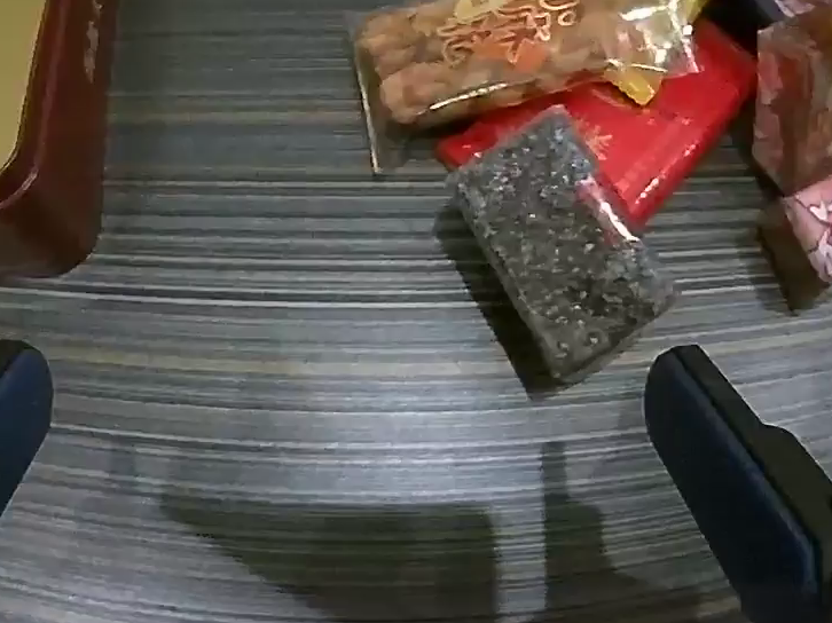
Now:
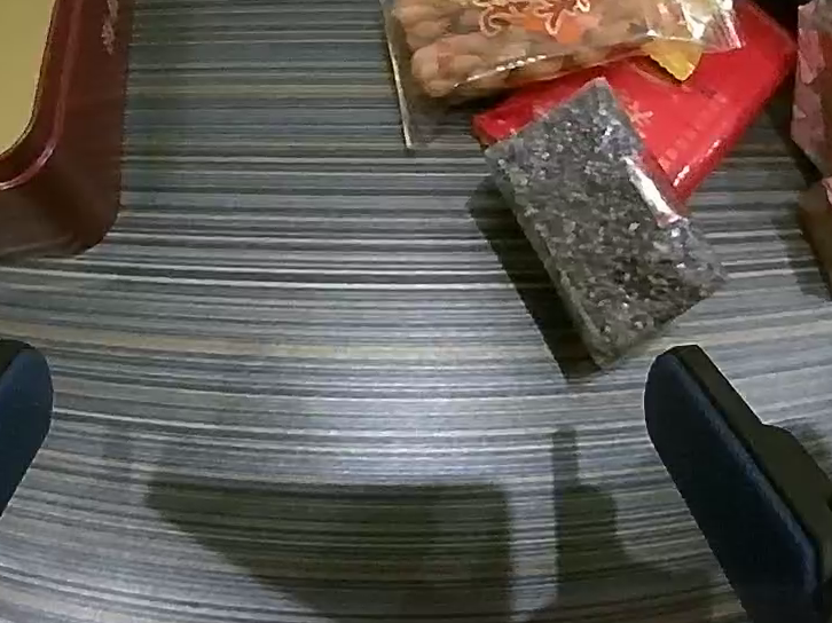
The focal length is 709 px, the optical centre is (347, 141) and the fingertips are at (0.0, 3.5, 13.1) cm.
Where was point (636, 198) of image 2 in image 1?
[591, 220]
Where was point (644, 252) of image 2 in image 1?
[599, 271]
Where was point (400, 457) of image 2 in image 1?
[372, 468]
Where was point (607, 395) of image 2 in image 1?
[565, 409]
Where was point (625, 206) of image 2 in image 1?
[580, 228]
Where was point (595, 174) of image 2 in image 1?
[551, 197]
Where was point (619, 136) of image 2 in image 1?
[575, 161]
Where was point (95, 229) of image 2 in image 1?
[78, 251]
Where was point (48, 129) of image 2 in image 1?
[32, 155]
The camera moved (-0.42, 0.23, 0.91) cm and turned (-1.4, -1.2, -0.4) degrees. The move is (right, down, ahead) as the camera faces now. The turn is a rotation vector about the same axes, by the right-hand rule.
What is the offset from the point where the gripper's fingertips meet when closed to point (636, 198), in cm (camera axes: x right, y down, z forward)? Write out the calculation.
Match in image 1: (591, 220)
Lens distortion: too large to triangulate
Depth by eye ≈ 15.3 cm
Right of the camera ≈ 6.7 cm
Down from the camera ≈ 1.3 cm
From the fingertips = (right, down, depth) - fingertips = (6.7, 1.3, 15.3) - (0.0, 3.5, 13.1) = (6.7, -2.2, 2.2) cm
Would closing now pinch that exact spot? no
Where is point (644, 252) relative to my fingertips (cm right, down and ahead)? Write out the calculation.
Match in image 1: (599, 271)
Lens distortion: too large to triangulate
Depth by eye ≈ 15.0 cm
Right of the camera ≈ 6.8 cm
Down from the camera ≈ 2.5 cm
From the fingertips = (right, down, depth) - fingertips = (6.8, 2.5, 15.0) - (0.0, 3.5, 13.1) = (6.8, -1.0, 1.9) cm
Would closing now pinch that exact spot? no
